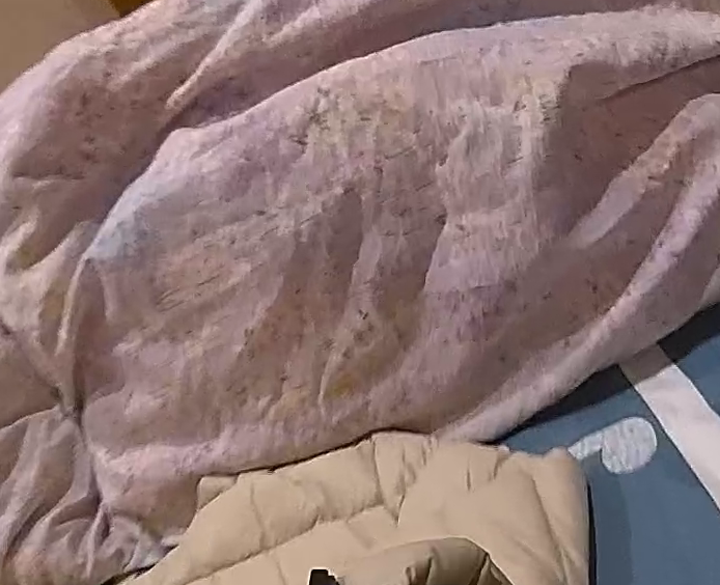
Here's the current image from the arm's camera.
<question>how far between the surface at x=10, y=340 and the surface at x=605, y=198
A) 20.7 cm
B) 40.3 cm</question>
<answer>B)</answer>
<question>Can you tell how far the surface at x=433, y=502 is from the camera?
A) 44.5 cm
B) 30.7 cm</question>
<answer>B)</answer>
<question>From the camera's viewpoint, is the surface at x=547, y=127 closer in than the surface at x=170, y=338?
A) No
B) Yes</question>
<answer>B)</answer>
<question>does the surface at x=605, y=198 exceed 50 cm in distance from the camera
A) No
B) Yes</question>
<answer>A)</answer>
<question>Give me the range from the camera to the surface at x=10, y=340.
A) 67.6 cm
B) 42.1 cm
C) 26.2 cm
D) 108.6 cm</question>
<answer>B)</answer>
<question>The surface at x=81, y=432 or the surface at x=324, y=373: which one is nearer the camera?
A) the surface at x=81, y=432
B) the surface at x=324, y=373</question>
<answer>B)</answer>
